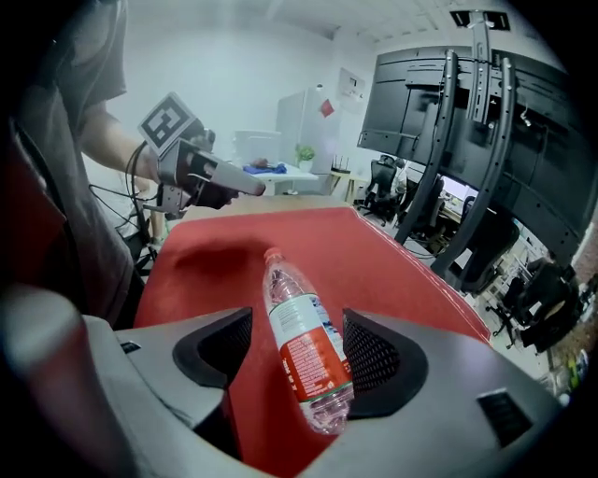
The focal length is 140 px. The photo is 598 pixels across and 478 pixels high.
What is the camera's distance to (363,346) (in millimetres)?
61

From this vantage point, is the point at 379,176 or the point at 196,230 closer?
the point at 196,230

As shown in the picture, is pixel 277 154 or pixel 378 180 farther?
pixel 378 180

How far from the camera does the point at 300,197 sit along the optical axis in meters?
0.60

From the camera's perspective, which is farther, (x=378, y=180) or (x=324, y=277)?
(x=378, y=180)

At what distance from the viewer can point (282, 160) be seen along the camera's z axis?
157.9 centimetres

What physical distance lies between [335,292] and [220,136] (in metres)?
2.08

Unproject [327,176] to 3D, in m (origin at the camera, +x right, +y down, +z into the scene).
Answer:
(0.418, -0.839, 1.821)

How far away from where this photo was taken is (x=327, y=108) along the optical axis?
3.802 ft

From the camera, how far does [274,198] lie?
0.56 metres

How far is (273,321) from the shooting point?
0.14m

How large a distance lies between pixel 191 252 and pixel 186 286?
0.281 feet

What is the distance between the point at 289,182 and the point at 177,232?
55.41 inches

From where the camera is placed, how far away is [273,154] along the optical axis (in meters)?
0.93

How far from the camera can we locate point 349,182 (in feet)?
6.75

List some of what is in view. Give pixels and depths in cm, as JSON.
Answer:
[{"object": "bottle", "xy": [304, 345], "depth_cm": 10.9}]

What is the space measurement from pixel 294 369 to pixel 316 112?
68.60 inches

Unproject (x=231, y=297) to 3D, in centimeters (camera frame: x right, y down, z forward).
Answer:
(-10.0, 9.0, 19.7)
